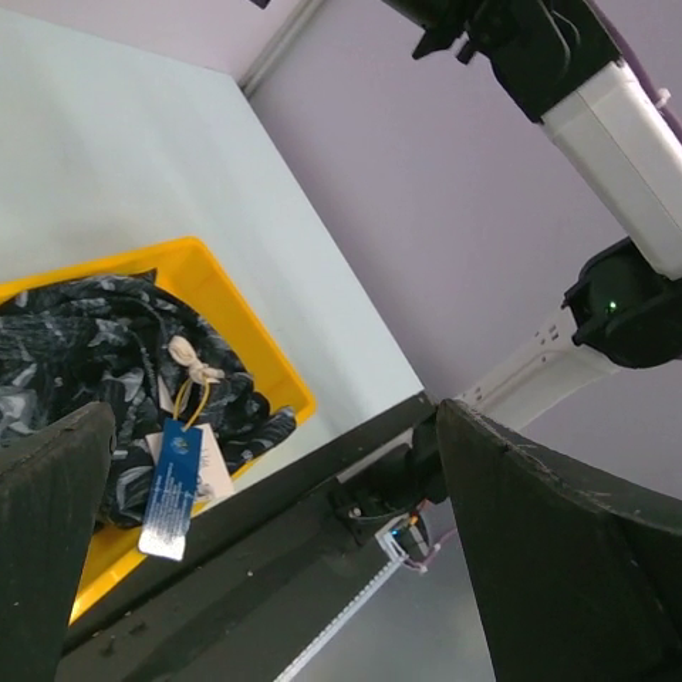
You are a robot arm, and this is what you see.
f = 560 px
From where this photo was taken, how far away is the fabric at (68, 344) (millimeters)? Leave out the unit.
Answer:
478
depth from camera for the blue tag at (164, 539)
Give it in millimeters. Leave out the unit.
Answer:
422
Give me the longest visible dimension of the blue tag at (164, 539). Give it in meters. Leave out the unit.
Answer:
0.107
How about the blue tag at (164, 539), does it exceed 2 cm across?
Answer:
Yes.
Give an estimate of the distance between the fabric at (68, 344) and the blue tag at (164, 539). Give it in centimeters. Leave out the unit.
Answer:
18.4
